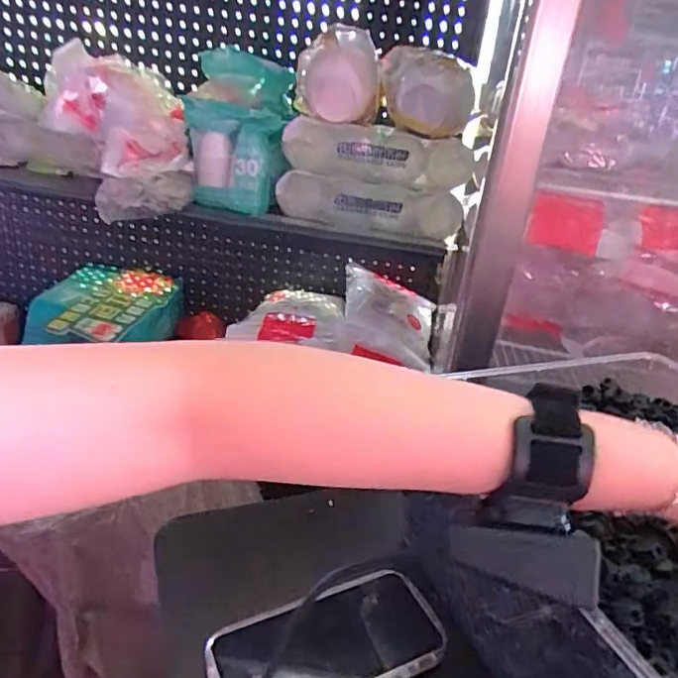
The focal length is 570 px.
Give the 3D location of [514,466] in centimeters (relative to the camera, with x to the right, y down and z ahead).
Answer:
(7.9, 5.7, 25.6)

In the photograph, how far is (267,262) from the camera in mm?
1185

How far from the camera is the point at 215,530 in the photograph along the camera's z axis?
51.3 centimetres

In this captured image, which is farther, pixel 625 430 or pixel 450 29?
pixel 450 29

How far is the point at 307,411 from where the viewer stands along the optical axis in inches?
10.45

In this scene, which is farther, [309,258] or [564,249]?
[309,258]

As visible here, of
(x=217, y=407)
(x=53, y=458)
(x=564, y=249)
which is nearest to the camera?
(x=53, y=458)

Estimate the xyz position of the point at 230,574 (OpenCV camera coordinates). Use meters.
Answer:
(-0.099, 0.215, 0.518)

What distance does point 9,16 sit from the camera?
103.4 centimetres

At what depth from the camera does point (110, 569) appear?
64.3 cm

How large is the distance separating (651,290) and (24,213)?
3.956ft

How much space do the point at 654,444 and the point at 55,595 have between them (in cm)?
62.7

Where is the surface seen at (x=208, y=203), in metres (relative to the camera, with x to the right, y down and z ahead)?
(-0.200, -0.208, 0.871)

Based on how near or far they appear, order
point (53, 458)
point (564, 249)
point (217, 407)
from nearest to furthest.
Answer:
point (53, 458) < point (217, 407) < point (564, 249)

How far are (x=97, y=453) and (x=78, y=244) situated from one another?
1123 mm

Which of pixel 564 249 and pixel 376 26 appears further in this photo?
pixel 376 26

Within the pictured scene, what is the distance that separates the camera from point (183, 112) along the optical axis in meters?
0.914

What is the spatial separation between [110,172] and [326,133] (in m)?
0.330

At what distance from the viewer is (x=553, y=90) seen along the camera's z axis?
0.595 m

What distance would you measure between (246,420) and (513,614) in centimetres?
22.0

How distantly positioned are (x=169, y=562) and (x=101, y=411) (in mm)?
327

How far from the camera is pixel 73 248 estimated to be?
123.5 centimetres

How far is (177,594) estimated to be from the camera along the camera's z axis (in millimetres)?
521
